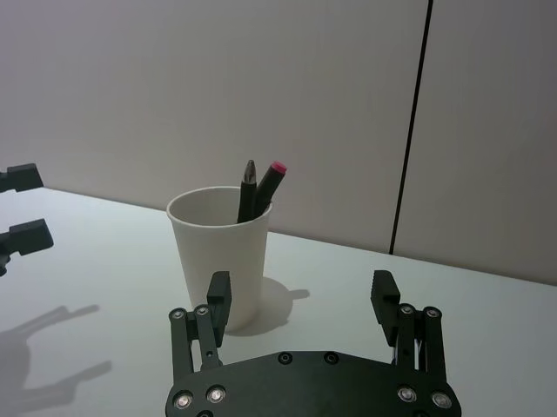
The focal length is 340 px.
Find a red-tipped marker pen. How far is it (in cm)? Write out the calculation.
Location: (275, 173)
Endpoints: (254, 213), (280, 162)
Apparent span = √((280 - 254)² + (213 - 162)²) = 57 px
True span ≈ 4.8 cm
Distance from the camera = focal length · true span / apparent span = 340 · 4.8 / 57 = 28.6 cm
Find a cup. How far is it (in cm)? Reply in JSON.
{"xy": [213, 243], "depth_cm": 25.6}
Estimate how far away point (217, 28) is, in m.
0.41
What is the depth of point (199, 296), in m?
0.29
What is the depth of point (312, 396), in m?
0.11
